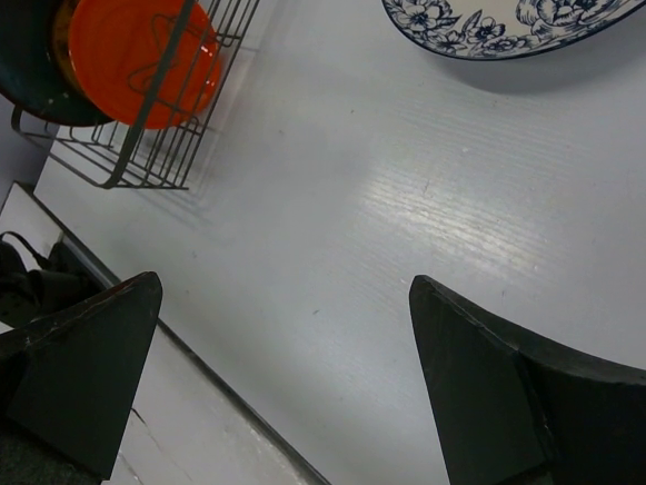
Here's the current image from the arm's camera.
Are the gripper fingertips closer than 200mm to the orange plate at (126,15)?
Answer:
No
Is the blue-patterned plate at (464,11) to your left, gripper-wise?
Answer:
No
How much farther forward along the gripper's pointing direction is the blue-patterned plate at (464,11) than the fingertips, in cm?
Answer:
Roughly 25.0cm ahead of the tips.
